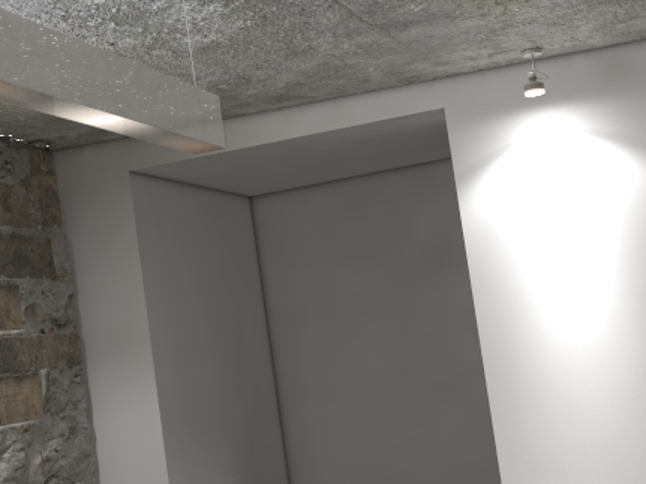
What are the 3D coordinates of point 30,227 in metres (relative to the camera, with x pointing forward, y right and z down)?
(5.16, -1.09, -0.06)

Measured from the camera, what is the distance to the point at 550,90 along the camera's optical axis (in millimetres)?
4903

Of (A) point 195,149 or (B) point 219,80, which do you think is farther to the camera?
(B) point 219,80

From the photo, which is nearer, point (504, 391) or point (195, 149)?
point (195, 149)

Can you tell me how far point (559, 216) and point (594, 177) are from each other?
0.63 feet

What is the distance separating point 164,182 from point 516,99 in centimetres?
161

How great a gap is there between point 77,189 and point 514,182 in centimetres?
176

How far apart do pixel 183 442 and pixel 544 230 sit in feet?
5.63

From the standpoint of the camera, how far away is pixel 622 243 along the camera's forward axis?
480 centimetres

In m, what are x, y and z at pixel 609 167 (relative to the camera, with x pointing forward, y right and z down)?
(4.83, 1.06, -0.28)

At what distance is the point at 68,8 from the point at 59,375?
203cm

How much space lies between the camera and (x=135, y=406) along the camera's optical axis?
5.34 meters

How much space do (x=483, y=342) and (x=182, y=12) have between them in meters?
1.88

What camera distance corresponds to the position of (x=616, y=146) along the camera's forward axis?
4820 mm

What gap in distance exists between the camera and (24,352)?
4.96 m

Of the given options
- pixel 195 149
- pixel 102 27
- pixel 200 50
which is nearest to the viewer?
pixel 195 149

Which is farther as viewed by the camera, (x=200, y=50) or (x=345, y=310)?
(x=345, y=310)

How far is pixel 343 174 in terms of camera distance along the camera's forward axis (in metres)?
6.41

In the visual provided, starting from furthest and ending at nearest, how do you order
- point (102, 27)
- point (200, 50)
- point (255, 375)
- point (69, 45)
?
point (255, 375), point (200, 50), point (102, 27), point (69, 45)

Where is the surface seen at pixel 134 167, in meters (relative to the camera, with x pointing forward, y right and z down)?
(5.38, -0.74, -0.30)

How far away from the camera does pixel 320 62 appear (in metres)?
4.49

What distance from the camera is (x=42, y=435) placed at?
502 centimetres

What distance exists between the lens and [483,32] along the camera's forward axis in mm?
4366
